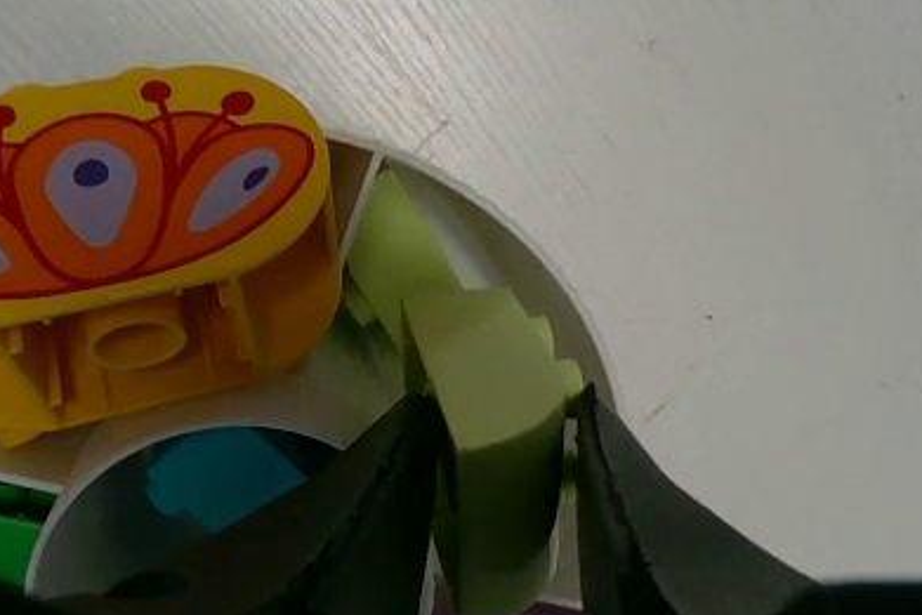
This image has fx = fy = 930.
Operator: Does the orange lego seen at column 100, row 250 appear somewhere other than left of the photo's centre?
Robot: no
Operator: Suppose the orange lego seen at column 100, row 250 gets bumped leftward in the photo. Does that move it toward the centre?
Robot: no
